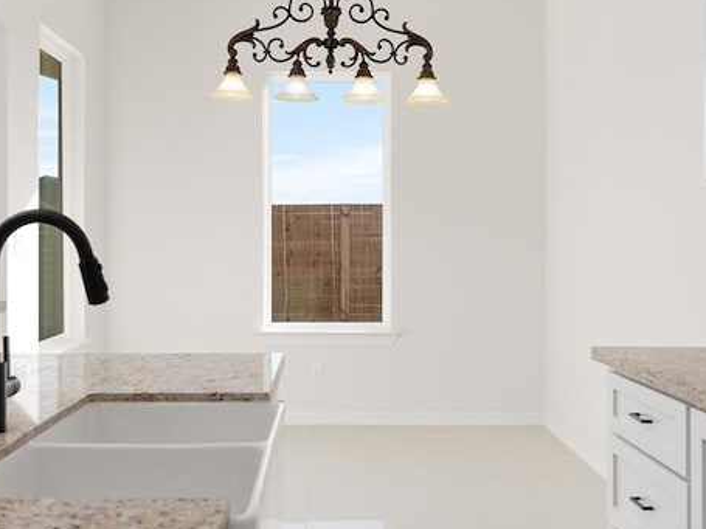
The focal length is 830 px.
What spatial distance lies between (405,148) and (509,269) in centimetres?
108

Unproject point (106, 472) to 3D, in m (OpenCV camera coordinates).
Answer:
(-0.44, 0.37, 1.49)

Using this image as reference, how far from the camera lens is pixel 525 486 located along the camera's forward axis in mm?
4281

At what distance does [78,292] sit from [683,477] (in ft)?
13.0

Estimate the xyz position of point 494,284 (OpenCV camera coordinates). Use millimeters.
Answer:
(955, 136, 5650)

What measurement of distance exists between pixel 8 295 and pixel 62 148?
145cm

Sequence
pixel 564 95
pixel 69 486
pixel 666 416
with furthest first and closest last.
pixel 564 95
pixel 666 416
pixel 69 486

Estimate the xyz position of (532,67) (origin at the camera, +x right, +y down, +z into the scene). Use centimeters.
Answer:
(121, -133, 559)

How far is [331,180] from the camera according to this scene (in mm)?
5799

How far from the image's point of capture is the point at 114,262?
5.57 meters

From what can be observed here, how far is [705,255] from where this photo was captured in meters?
3.25

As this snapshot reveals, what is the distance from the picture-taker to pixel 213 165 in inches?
220

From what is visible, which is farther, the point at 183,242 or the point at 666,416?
the point at 183,242

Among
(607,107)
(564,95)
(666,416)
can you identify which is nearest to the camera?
(666,416)

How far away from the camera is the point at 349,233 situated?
19.0ft

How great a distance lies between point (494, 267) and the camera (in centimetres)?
564

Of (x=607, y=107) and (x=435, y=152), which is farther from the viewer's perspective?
(x=435, y=152)

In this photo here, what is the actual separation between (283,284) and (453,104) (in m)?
1.70

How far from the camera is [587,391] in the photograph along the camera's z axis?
472cm

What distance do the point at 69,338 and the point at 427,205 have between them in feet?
8.11

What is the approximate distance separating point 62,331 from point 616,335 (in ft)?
10.5

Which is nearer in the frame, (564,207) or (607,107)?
(607,107)

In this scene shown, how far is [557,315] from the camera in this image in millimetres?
5360
